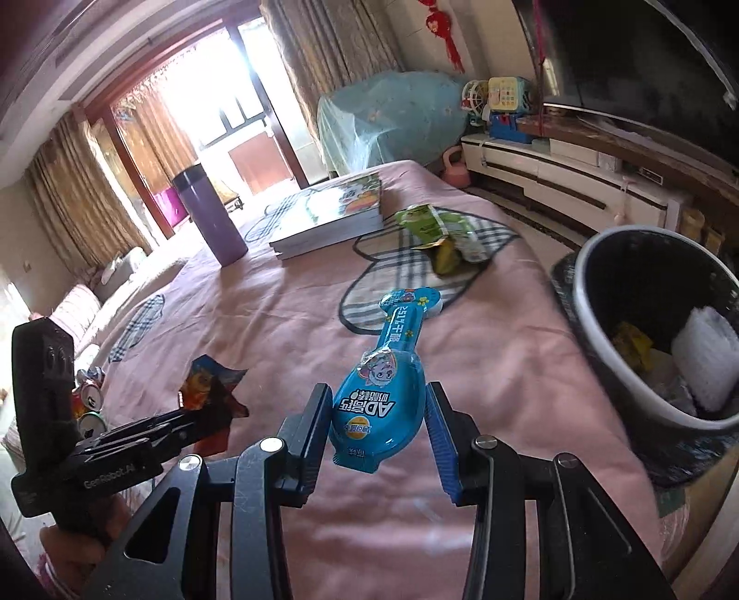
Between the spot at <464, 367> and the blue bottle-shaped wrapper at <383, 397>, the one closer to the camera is the blue bottle-shaped wrapper at <383, 397>.
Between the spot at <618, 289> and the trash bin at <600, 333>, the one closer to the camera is the trash bin at <600, 333>.
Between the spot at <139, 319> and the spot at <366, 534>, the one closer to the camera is the spot at <366, 534>.
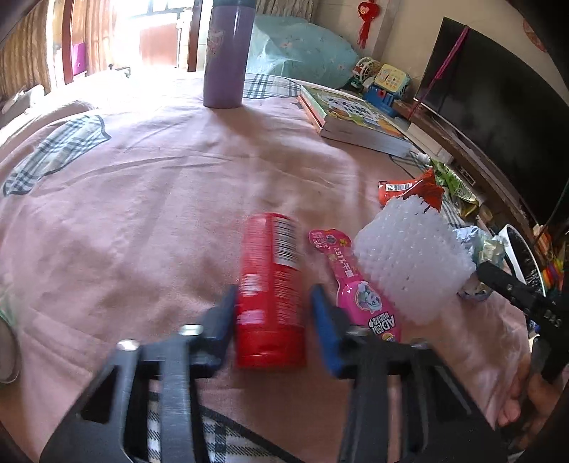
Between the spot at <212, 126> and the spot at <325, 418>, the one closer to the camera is the spot at <325, 418>.
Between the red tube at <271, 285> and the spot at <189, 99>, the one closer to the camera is the red tube at <271, 285>.
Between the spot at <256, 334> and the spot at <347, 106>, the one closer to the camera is the spot at <256, 334>.
